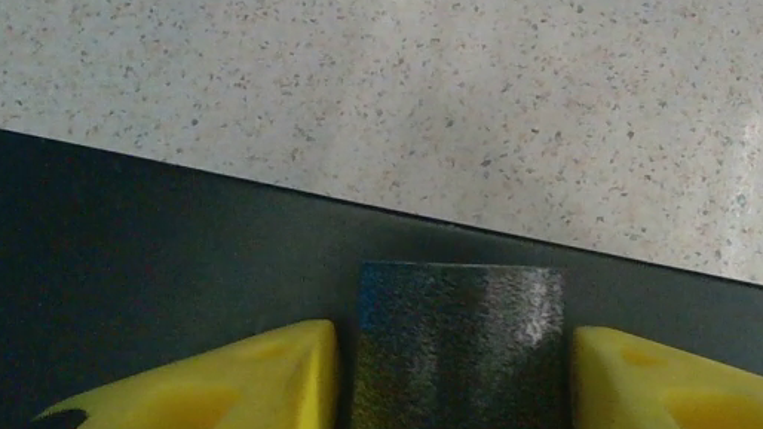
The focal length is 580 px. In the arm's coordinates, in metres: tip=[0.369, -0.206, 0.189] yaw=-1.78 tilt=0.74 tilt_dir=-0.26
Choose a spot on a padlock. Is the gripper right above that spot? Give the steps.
Padlock: at (457, 370)
Going straight down, the gripper lands at: (450, 357)
Error right in the image ≈ 0.000 m
Error up in the image ≈ -0.002 m
Image right, in the arm's axes = (cos(yaw), sin(yaw)) = (cos(-1.78), sin(-1.78)) = (-0.208, -0.978)
Image up, in the arm's axes = (-sin(yaw), cos(yaw)) = (0.978, -0.208)
Move = error right × image right + error up × image up = 0.000 × (-0.208, -0.978) + (-0.002) × (0.978, -0.208) = (-0.002, 0.000) m
Target = tip + move = (0.369, -0.206) + (-0.002, 0.000) = (0.367, -0.206) m
Length of the move = √((-0.002)² + 0.000²) = 0.002 m
Lined up (within 0.02 m)? 0.002 < 0.02, so yes
